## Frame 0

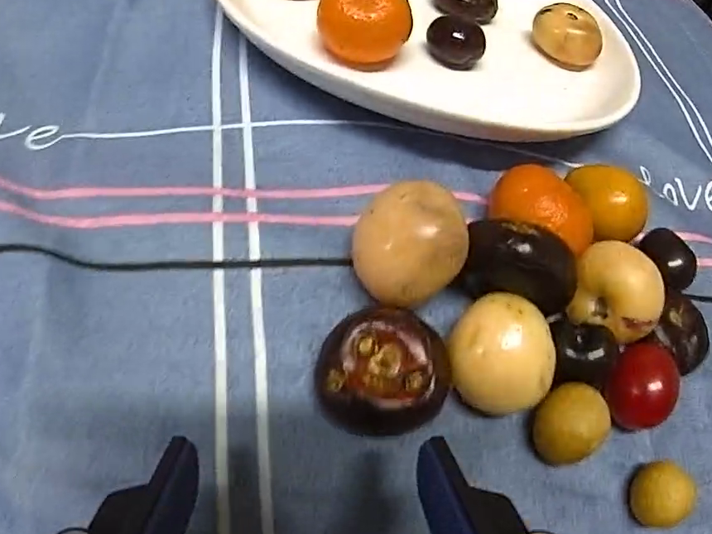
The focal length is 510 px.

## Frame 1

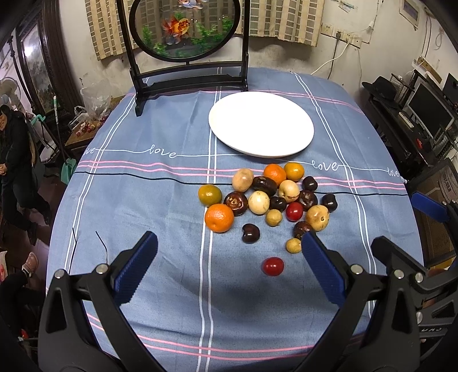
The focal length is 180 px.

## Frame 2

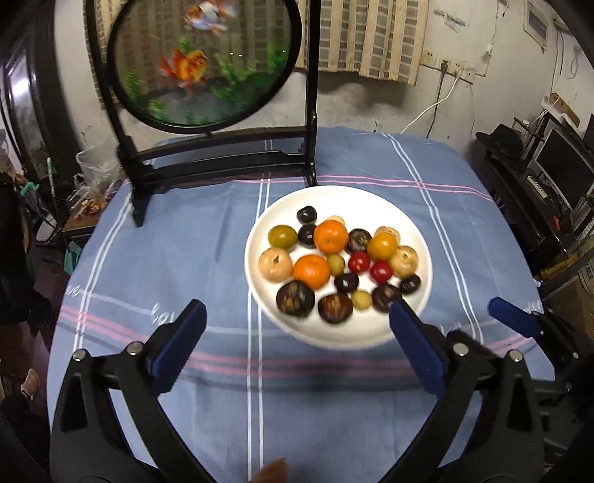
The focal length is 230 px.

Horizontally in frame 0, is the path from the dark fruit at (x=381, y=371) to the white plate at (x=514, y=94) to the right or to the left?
right
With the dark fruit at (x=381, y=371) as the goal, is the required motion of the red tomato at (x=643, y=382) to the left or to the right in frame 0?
left
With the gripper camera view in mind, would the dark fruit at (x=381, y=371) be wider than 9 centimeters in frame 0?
No.
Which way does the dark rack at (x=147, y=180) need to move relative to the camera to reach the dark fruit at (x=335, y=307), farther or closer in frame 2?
closer
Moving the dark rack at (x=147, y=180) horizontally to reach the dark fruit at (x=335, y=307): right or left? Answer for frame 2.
right
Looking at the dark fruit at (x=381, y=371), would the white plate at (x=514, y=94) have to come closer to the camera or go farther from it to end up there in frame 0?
closer
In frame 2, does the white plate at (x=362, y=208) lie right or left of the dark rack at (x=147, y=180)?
right
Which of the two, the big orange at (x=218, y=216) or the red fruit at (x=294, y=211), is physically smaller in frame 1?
red fruit
